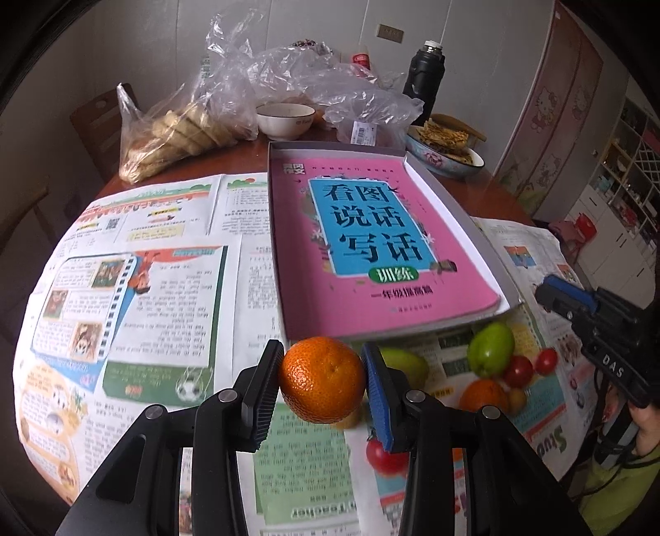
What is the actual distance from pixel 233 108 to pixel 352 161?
0.22 m

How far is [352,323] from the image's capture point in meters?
0.20

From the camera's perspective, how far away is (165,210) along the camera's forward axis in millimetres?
269

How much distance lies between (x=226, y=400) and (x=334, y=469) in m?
0.11

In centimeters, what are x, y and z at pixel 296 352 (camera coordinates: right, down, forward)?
(-1.2, 3.0, 10.4)

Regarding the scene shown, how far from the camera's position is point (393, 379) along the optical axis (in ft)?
0.30

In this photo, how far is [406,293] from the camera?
0.724 ft

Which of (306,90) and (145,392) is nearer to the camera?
(145,392)

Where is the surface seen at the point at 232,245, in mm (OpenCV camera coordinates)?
(-94, -37, 244)

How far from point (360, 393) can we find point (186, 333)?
149 millimetres

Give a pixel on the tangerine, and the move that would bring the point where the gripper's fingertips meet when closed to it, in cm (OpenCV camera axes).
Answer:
[322,378], offset (-0.1, 0.4, -3.4)

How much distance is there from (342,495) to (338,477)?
0.047 ft

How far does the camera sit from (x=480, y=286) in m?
0.24

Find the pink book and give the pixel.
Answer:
[371, 248]

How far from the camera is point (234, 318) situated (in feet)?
0.64

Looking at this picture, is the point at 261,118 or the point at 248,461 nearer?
the point at 248,461

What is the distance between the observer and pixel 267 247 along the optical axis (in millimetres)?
249

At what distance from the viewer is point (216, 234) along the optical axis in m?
0.25

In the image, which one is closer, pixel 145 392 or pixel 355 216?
pixel 145 392

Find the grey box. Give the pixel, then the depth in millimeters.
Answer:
[462, 223], 279 millimeters
